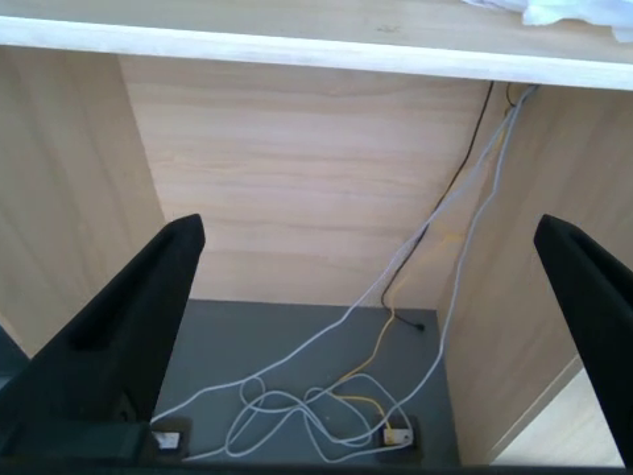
Q1. What's the as-the-crow-flies distance from the point at 611,294 to the point at 15,166? Measure in inches.
A1. Approx. 26.9 inches.

Q2. What's the range from the camera to the point at 611,294? Measure in inches.
A2. Approx. 3.7 inches.

Q3. Estimate the true distance between the point at 216,231 and the point at 360,421. Measure in inches.
A3. Approx. 23.6 inches.

Q4. Determine the distance from the point at 224,333 to the point at 426,437. Measure in inches.
A4. Approx. 23.7 inches.

